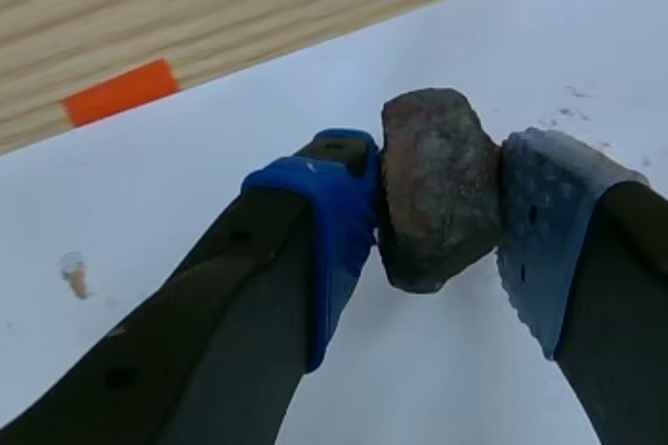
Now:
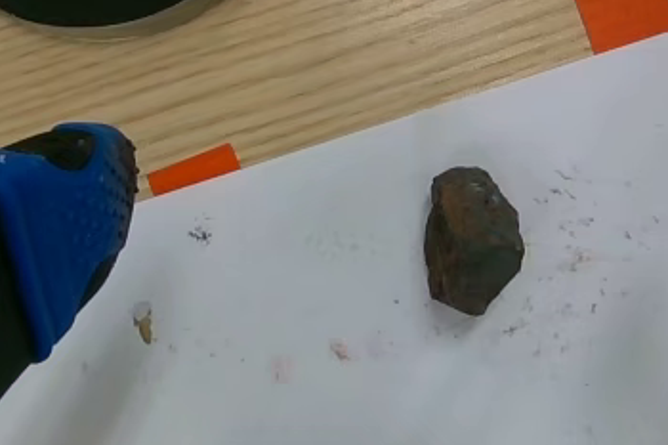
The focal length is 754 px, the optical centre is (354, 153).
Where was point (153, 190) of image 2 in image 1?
[73, 119]
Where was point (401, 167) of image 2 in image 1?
[379, 84]
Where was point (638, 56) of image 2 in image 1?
out of view
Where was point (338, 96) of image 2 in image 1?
out of view
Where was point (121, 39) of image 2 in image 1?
out of view
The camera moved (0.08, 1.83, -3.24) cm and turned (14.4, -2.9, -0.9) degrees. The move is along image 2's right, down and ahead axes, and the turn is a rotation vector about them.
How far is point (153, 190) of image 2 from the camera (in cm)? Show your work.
Same point in image 1: (73, 119)
Lens distortion: small
With the camera's turn undone = (73, 119) rotated by (-14.4, 2.9, 0.9) degrees = (110, 306)
Shift in y = 306 - 190 = 116 px
Pixels from centre = 306 - 153 = 153 px
Depth = (focal length * move down - pixels from centre * move ahead) / shift = (754 * 1.83 - 153 * (-3.24)) / 116 = (1379.82 - (-495.72)) / 116 = 1875.54 / 116 = 16.2 cm
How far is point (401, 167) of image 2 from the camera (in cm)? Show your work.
Same point in image 1: (379, 84)
Lens distortion: small
With the camera's turn undone = (379, 84) rotated by (-14.4, 2.9, 0.9) degrees = (417, 276)
Shift in y = 276 - 167 = 109 px
Pixels from centre = 276 - 153 = 123 px
Depth = (focal length * move down - pixels from centre * move ahead) / shift = (754 * 1.83 - 123 * (-3.24)) / 109 = (1379.82 - (-398.52)) / 109 = 1778.34 / 109 = 16.3 cm
